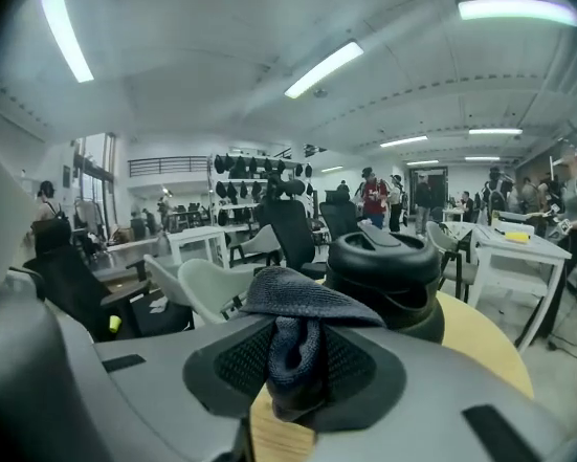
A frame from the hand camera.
Prompt: Estimate depth: pixel [216, 104].
Response: 2.39 meters.

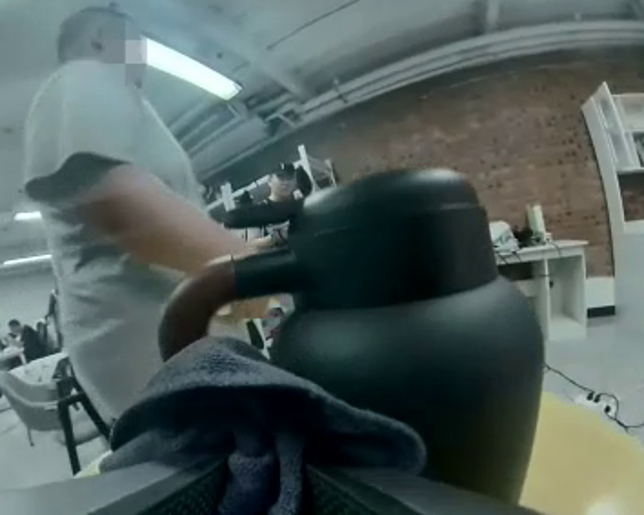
Prompt: Estimate depth: pixel [73, 268].
Response: 0.36 meters.

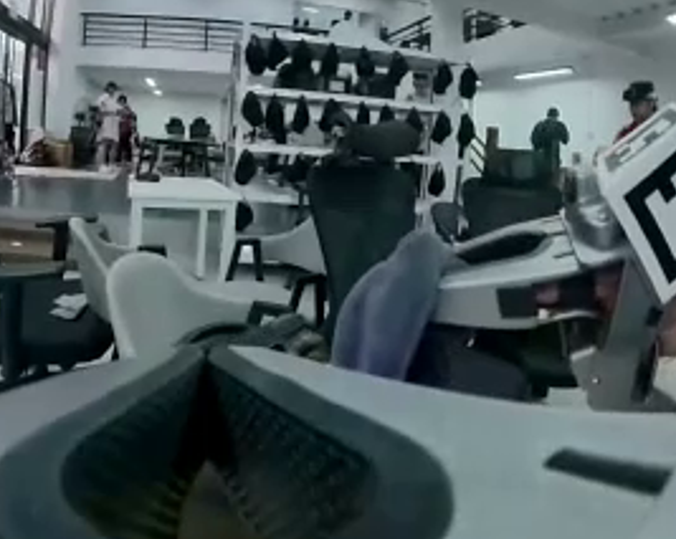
Prompt: Estimate depth: pixel [479, 180].
Response: 1.75 meters.

